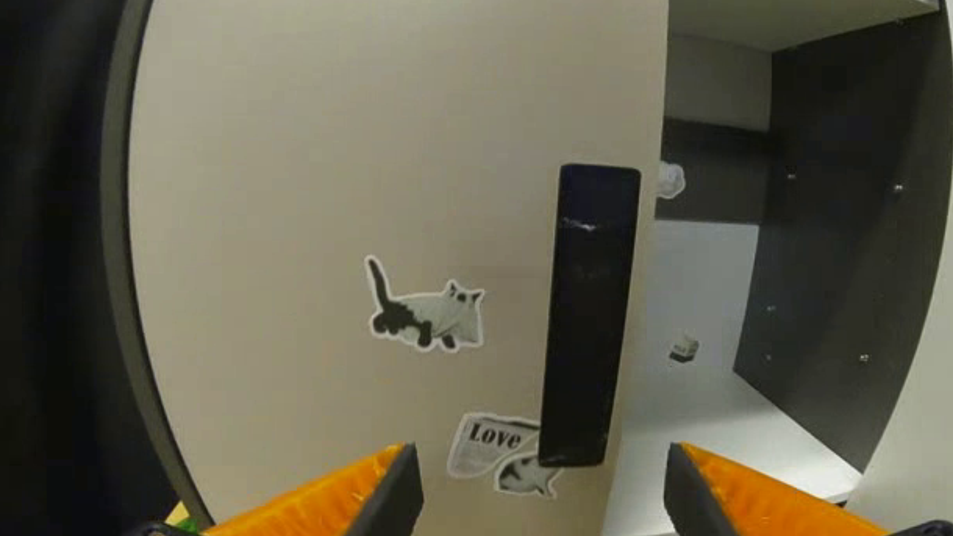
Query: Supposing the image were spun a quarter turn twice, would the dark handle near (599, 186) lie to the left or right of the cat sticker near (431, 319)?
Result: left
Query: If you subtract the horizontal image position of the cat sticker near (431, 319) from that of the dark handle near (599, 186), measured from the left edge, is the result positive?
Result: yes
